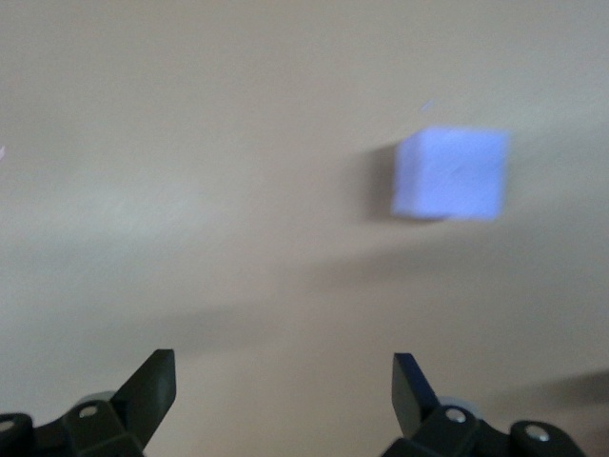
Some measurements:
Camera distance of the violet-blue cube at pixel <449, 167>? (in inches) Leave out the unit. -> 9.9
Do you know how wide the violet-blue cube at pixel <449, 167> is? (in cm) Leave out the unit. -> 7.9
